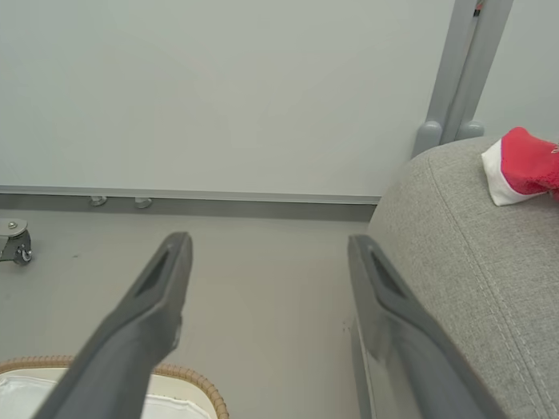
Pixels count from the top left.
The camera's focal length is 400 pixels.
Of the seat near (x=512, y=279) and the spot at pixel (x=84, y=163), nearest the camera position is the seat near (x=512, y=279).
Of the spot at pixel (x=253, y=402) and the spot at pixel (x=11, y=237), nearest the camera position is the spot at pixel (x=253, y=402).
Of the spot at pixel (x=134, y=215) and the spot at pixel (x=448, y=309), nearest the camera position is the spot at pixel (x=448, y=309).
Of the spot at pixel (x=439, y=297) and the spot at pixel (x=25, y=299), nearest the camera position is the spot at pixel (x=439, y=297).
